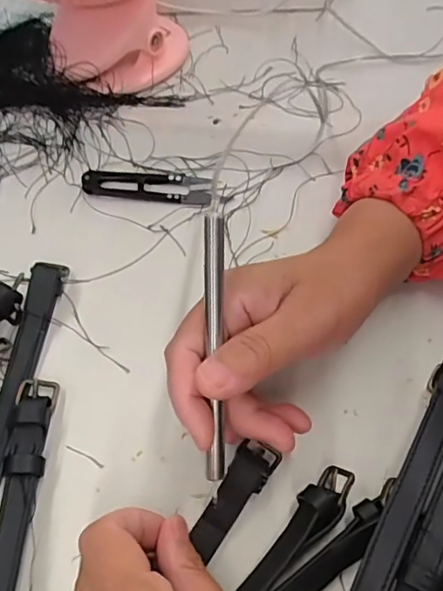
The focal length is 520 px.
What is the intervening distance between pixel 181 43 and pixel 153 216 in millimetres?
174

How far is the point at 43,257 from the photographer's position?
1.115 feet

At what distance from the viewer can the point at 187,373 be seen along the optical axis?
0.233 metres

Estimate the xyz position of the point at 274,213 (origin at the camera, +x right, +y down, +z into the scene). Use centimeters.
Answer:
(3.6, -5.5, 36.3)

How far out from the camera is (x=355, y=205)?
0.304 metres

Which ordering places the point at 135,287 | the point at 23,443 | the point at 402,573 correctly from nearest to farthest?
the point at 402,573 < the point at 23,443 < the point at 135,287

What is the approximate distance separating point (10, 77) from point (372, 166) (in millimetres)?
280

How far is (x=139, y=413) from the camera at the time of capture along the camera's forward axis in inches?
11.46

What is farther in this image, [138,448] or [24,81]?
[24,81]

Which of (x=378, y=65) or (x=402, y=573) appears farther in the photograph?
(x=378, y=65)

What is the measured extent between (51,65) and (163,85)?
0.085m

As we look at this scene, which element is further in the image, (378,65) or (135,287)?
(378,65)

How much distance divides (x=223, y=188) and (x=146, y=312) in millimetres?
110

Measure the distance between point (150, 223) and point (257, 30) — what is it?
21.9 cm

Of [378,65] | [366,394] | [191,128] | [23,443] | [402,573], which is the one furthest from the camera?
[378,65]

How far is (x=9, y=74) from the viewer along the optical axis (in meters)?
0.411

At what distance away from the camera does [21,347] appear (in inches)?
11.81

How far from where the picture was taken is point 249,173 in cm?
38.0

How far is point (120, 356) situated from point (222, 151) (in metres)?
0.166

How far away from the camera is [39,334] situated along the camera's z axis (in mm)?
307

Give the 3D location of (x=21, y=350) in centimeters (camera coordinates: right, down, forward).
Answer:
(-11.6, 3.2, 30.0)

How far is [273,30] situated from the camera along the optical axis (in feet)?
1.515

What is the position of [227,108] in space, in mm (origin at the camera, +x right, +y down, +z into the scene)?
(4, -137, 402)
